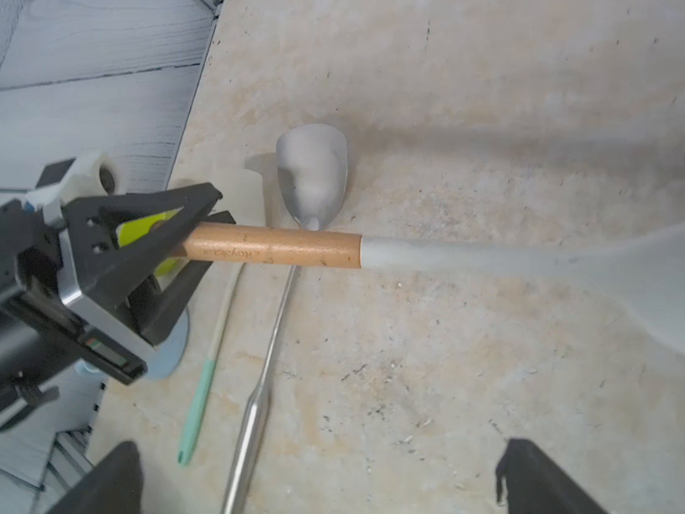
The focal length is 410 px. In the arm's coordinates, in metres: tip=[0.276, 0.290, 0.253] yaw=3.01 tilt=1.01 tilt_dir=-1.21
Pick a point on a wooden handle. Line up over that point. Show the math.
Wooden handle: pixel (221, 243)
Going straight down, the gripper lands at: (545, 413)
Gap right in the image ≈ -0.105 m
Gap up in the image ≈ 0.078 m
Image right, in the arm's axes = (cos(yaw), sin(yaw)) = (cos(3.01), sin(3.01)) = (-0.991, 0.131)
Image up, in the arm's axes = (-sin(yaw), cos(yaw)) = (-0.131, -0.991)
Move = gap right × image right + gap up × image up = -0.105 × (-0.991, 0.131) + 0.078 × (-0.131, -0.991) = (0.094, -0.091) m
Goal = tip + move = (0.276, 0.290) + (0.094, -0.091) = (0.370, 0.199) m
Distance to move = √(0.094² + (-0.091)²) = 0.131 m
Lined up already (within 0.02 m)? 0.131 ≥ 0.02, so no
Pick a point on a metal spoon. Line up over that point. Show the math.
Metal spoon: pixel (311, 149)
Going straight down, the gripper lands at: (545, 413)
Gap right in the image ≈ -0.175 m
Gap up in the image ≈ 0.228 m
Image right, in the arm's axes = (cos(yaw), sin(yaw)) = (cos(3.01), sin(3.01)) = (-0.991, 0.131)
Image up, in the arm's axes = (-sin(yaw), cos(yaw)) = (-0.131, -0.991)
Move = gap right × image right + gap up × image up = -0.175 × (-0.991, 0.131) + 0.228 × (-0.131, -0.991) = (0.144, -0.249) m
Goal = tip + move = (0.276, 0.290) + (0.144, -0.249) = (0.420, 0.041) m
Distance to move = √(0.144² + (-0.249)²) = 0.288 m
Lined up already (within 0.02 m)? 0.288 ≥ 0.02, so no
